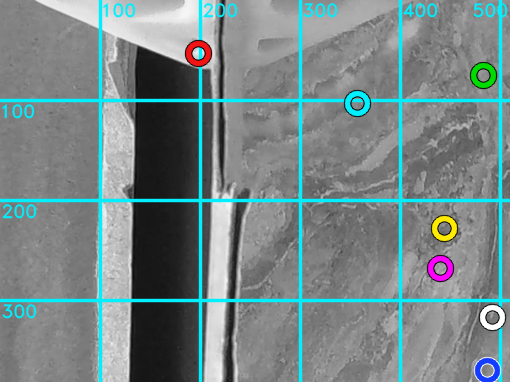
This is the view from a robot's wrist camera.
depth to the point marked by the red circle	84 mm
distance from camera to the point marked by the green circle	346 mm
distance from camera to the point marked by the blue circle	345 mm
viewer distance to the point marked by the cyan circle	306 mm
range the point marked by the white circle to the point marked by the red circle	340 mm
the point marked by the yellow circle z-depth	331 mm
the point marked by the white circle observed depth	347 mm
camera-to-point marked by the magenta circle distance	329 mm
